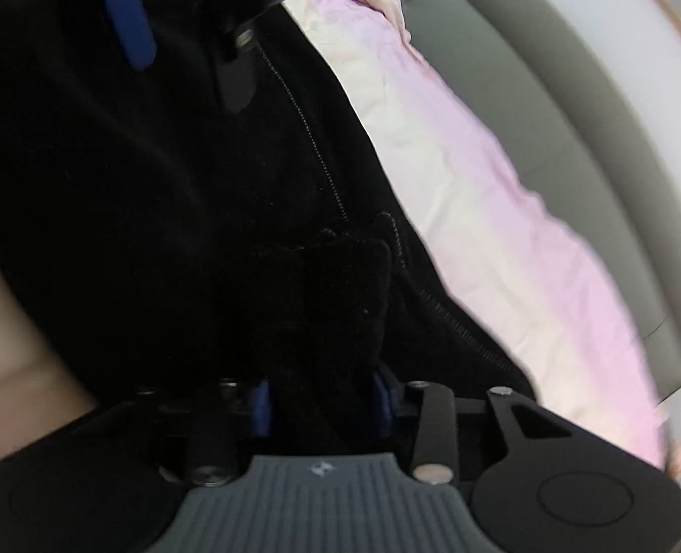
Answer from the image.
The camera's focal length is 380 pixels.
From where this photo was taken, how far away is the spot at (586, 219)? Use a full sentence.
Seen from the camera, the spot at (586, 219) lies at a depth of 941 mm.
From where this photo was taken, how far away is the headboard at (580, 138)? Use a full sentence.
Seen from the camera, the headboard at (580, 138) lies at a depth of 914 mm.
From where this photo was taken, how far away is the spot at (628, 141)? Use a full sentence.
Seen from the camera, the spot at (628, 141) lies at a depth of 853 mm.
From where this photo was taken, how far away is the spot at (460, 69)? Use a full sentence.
Seen from the camera, the spot at (460, 69) lies at a depth of 951 mm.
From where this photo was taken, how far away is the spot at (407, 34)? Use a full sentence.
Seen from the camera, the spot at (407, 34) lies at a depth of 767 mm.
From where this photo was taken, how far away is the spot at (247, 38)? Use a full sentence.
Seen from the camera, the spot at (247, 38) lies at a depth of 135 mm.
